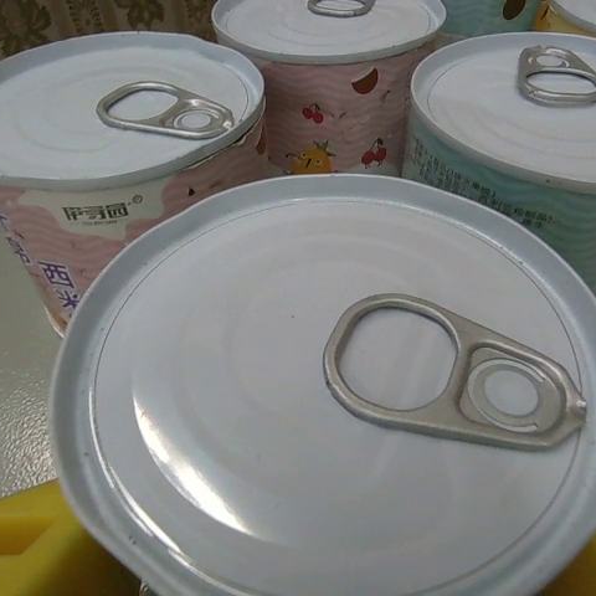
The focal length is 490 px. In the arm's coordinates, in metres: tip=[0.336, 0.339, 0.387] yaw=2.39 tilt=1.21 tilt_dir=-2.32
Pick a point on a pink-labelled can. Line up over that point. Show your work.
Pink-labelled can: pixel (335, 61)
Where the gripper would land: (327, 482)
Error right in the picture ≈ 0.003 m
Error up in the picture ≈ 0.100 m
Picture right, in the arm's axes = (cos(yaw), sin(yaw)) = (cos(2.39), sin(2.39)) = (-0.731, 0.683)
Picture up, in the arm's axes = (-sin(yaw), cos(yaw)) = (-0.683, -0.731)
Move = error right × picture right + error up × picture up = 0.003 × (-0.731, 0.683) + 0.100 × (-0.683, -0.731) = (-0.070, -0.071) m
Goal = tip + move = (0.336, 0.339) + (-0.070, -0.071) = (0.266, 0.268) m
Distance to move = √((-0.070)² + (-0.071)²) = 0.100 m
Lined up to begin with (within 0.02 m)? 0.100 ≥ 0.02, so no
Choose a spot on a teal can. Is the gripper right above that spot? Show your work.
Teal can: pixel (575, 135)
Where the gripper would land: (327, 482)
Error right in the picture ≈ 0.055 m
Error up in the picture ≈ 0.058 m
Picture right, in the arm's axes = (cos(yaw), sin(yaw)) = (cos(2.39), sin(2.39)) = (-0.731, 0.683)
Picture up, in the arm's axes = (-sin(yaw), cos(yaw)) = (-0.683, -0.731)
Move = error right × picture right + error up × picture up = 0.055 × (-0.731, 0.683) + 0.058 × (-0.683, -0.731) = (-0.080, -0.005) m
Goal = tip + move = (0.336, 0.339) + (-0.080, -0.005) = (0.256, 0.334) m
Distance to move = √((-0.080)² + (-0.005)²) = 0.080 m
Lined up (within 0.02 m)? 0.080 ≥ 0.02, so no
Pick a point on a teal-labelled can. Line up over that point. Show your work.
Teal-labelled can: pixel (501, 19)
Where the gripper would land: (327, 482)
Error right in the picture ≈ 0.070 m
Error up in the picture ≈ 0.165 m
Picture right, in the arm's axes = (cos(yaw), sin(yaw)) = (cos(2.39), sin(2.39)) = (-0.731, 0.683)
Picture up, in the arm's axes = (-sin(yaw), cos(yaw)) = (-0.683, -0.731)
Move = error right × picture right + error up × picture up = 0.070 × (-0.731, 0.683) + 0.165 × (-0.683, -0.731) = (-0.164, -0.073) m
Goal = tip + move = (0.336, 0.339) + (-0.164, -0.073) = (0.172, 0.266) m
Distance to move = √((-0.164)² + (-0.073)²) = 0.180 m
Lined up to begin with (within 0.02 m)? 0.180 ≥ 0.02, so no
